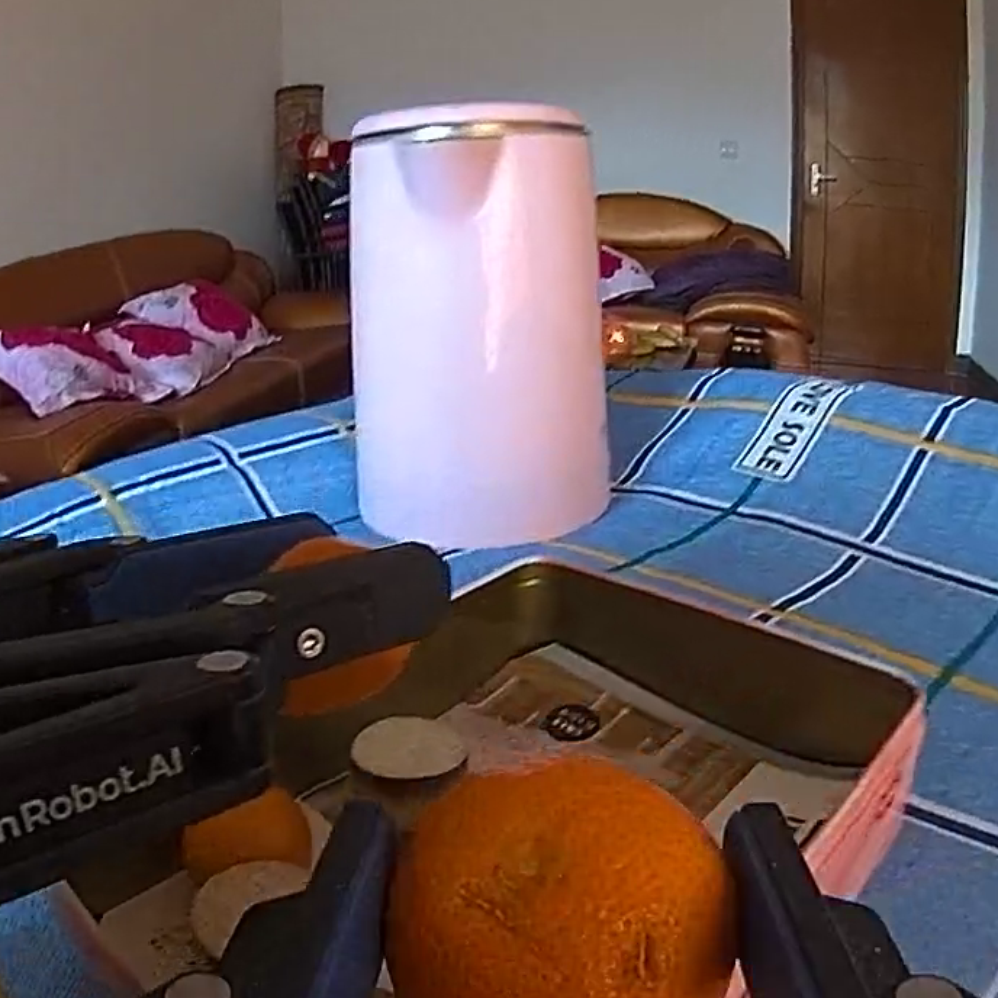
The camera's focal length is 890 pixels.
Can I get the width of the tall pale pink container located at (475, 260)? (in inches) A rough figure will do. 5 inches wide.
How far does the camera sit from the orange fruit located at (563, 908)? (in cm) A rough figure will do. It's 10 centimetres away.
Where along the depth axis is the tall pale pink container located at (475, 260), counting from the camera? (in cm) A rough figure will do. The tall pale pink container located at (475, 260) sits about 39 centimetres away.
